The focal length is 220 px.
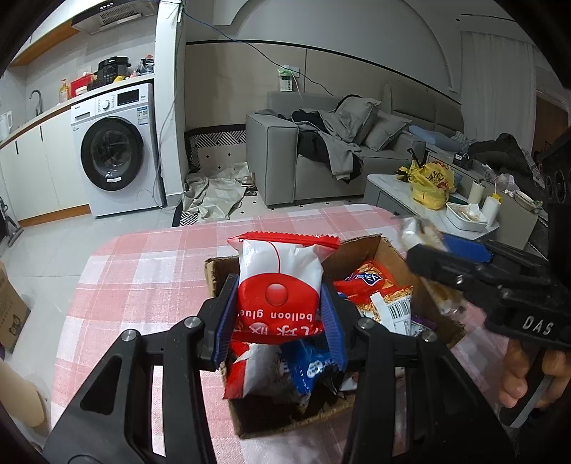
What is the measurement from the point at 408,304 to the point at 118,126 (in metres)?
2.008

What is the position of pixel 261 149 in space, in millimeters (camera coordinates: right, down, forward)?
(-165, -622, 1726)

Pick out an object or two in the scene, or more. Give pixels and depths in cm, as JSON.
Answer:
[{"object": "red-and-white balloon-glue packet", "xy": [280, 281], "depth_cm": 10.9}, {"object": "pink checked tablecloth", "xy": [149, 272], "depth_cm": 40.5}, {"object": "cardboard box", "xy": [393, 257], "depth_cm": 29.6}]

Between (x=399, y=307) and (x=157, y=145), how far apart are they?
1.992m

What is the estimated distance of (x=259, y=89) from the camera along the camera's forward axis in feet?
6.446

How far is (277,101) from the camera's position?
2027mm

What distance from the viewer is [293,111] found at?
2.078 meters

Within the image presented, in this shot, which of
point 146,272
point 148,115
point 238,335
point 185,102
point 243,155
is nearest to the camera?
point 238,335

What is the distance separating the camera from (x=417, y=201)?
1117mm

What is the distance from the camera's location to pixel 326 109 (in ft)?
7.294

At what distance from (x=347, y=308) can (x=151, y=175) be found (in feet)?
6.577

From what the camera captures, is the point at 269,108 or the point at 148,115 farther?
the point at 269,108

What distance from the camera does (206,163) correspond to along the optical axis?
2.350m

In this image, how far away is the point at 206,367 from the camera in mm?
64

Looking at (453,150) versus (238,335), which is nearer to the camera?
(238,335)

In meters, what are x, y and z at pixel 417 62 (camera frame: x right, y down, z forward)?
(2.164, -2.597, 2.271)

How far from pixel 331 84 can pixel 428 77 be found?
6.902 ft

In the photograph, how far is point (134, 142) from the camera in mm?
1387
